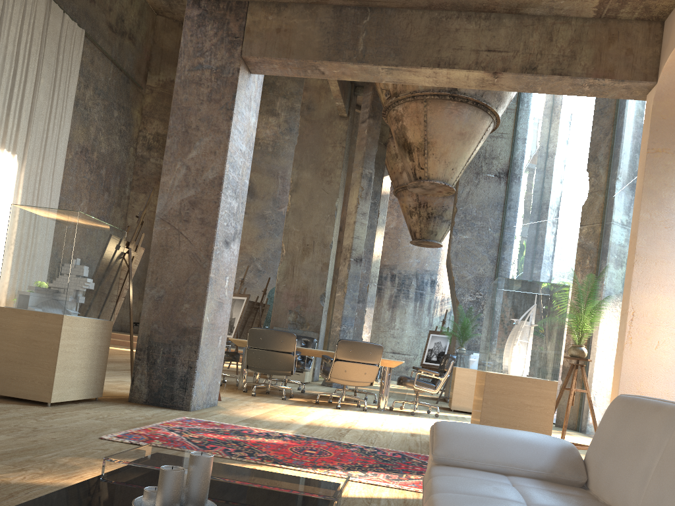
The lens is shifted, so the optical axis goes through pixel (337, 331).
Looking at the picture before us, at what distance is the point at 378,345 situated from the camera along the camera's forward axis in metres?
7.32

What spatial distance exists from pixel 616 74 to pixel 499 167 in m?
6.60

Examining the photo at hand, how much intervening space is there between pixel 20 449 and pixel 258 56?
4027mm

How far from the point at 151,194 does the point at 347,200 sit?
14.6m

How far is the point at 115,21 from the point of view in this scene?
1801 centimetres

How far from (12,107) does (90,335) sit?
12016 mm

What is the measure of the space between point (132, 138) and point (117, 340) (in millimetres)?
7419

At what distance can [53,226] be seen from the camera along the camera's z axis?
4433cm

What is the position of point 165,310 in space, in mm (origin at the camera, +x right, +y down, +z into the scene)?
(-1597, -191, 5366)

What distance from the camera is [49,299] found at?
26.1 metres

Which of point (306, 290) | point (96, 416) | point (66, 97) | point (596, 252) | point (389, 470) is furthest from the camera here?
point (66, 97)

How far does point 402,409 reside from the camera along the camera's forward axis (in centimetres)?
841

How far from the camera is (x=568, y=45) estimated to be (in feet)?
16.3

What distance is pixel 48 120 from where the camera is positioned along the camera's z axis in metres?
15.3

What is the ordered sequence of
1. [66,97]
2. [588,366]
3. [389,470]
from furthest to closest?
1. [588,366]
2. [66,97]
3. [389,470]

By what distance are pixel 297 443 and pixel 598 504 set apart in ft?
9.03

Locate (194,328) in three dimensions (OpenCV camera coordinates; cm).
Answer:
(-132, -3, 532)

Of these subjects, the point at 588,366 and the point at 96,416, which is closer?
the point at 96,416

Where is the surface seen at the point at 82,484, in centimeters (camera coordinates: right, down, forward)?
(-82, 49, 186)

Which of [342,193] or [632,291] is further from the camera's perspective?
[342,193]

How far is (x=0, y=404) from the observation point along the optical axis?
169 inches

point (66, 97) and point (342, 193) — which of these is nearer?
point (342, 193)

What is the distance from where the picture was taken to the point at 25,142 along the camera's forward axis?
14.6 meters
